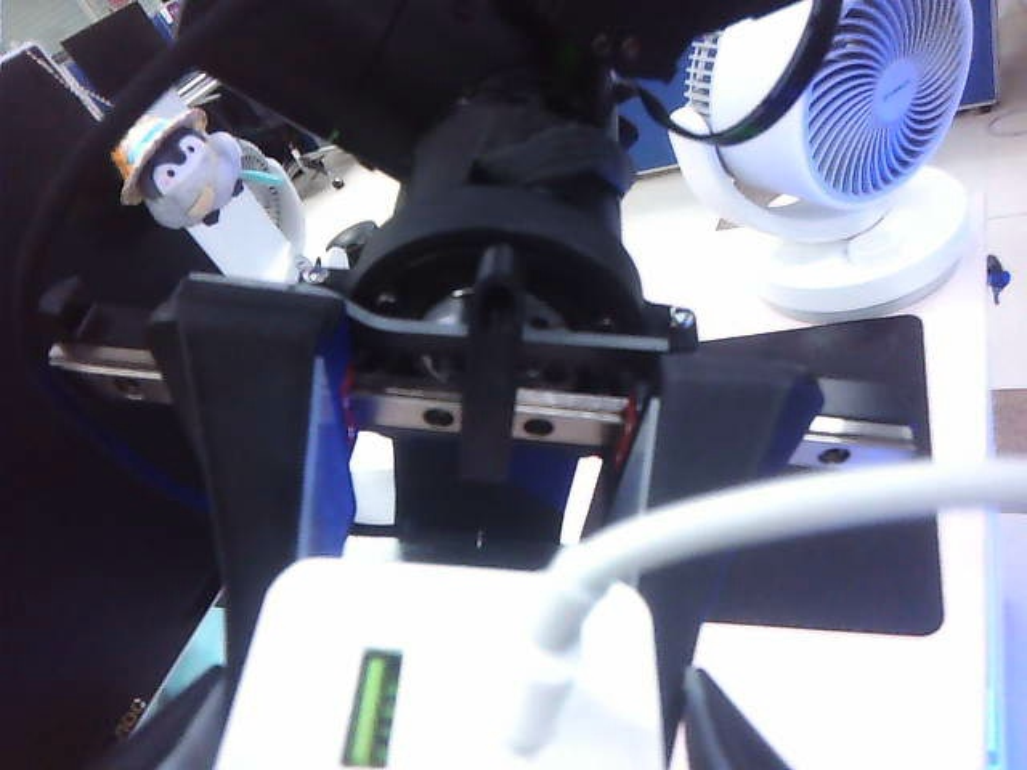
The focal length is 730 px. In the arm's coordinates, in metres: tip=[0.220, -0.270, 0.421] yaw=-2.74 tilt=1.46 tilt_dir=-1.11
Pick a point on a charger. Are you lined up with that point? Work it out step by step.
Charger: at (435, 676)
Where the gripper would land if it went straight down: (455, 678)
Error right in the picture ≈ 0.009 m (measured parallel to the ground, though from here the point appears left of the landing spot)
Error up in the picture ≈ -0.010 m
Picture right, in the arm's axes = (cos(yaw), sin(yaw)) = (cos(-2.74), sin(-2.74)) = (-0.920, -0.391)
Picture up, in the arm's axes = (-sin(yaw), cos(yaw)) = (0.391, -0.920)
Move = error right × picture right + error up × picture up = 0.009 × (-0.920, -0.391) + (-0.010) × (0.391, -0.920) = (-0.012, 0.006) m
Target = tip + move = (0.220, -0.270) + (-0.012, 0.006) = (0.208, -0.264) m
Length of the move = √((-0.012)² + 0.006²) = 0.013 m
Lined up (within 0.02 m)? 0.013 < 0.02, so yes
